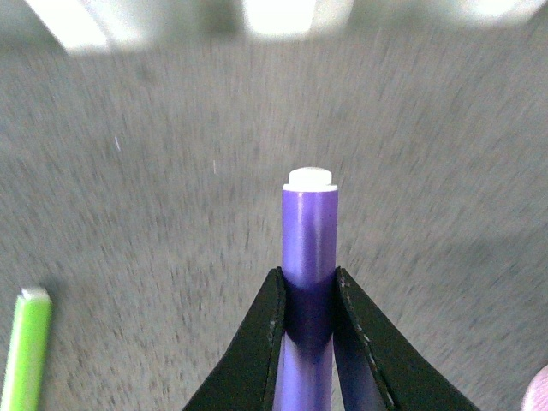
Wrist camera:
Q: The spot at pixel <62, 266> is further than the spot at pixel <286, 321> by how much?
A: about 0.144 m
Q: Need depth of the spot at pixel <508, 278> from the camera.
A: about 0.228 m
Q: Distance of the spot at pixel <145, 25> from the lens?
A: about 0.246 m
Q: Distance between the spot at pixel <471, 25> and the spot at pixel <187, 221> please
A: about 0.280 m
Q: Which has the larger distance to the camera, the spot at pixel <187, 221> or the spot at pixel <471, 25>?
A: the spot at pixel <471, 25>
